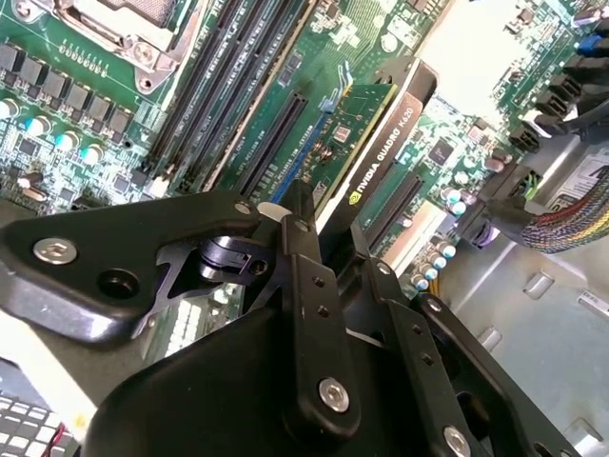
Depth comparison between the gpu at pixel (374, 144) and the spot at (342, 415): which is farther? The gpu at pixel (374, 144).
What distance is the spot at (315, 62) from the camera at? About 191 mm.
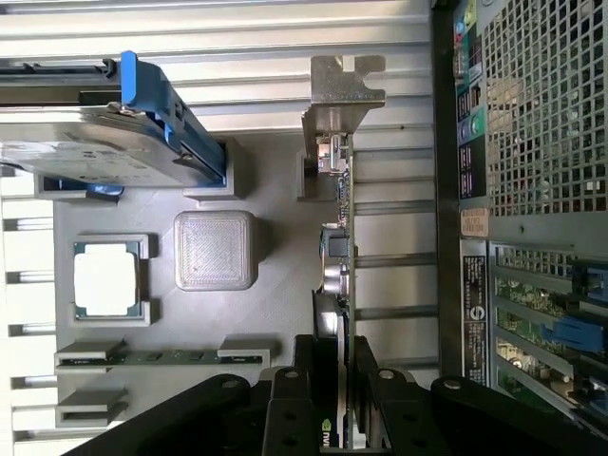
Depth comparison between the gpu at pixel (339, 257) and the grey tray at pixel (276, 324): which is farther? The grey tray.
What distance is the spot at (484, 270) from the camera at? About 258 mm.
